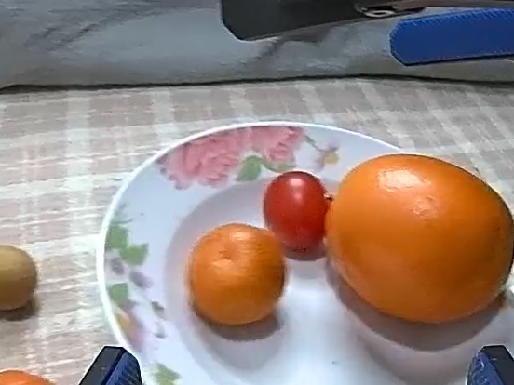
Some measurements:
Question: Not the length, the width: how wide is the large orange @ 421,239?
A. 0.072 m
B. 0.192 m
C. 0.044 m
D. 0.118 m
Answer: A

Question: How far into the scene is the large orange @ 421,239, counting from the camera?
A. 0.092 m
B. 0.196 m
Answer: B

